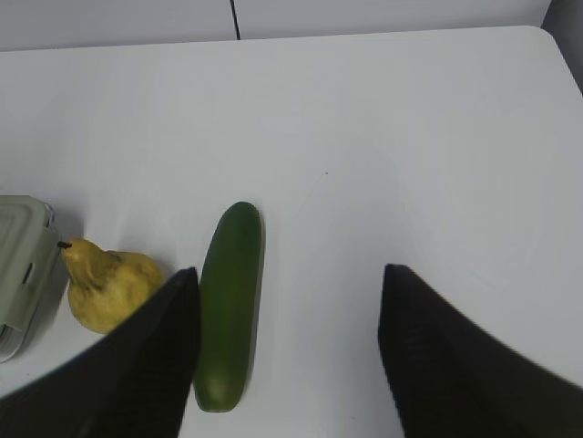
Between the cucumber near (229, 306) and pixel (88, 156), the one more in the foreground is the cucumber near (229, 306).
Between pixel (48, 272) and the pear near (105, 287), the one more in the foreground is the pear near (105, 287).
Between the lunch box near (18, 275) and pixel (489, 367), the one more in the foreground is pixel (489, 367).
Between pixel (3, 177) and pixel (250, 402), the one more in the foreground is pixel (250, 402).
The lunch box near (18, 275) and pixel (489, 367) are 36.9 cm apart.
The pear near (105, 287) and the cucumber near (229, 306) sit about 9.2 cm from each other.
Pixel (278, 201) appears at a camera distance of 43.8 cm.
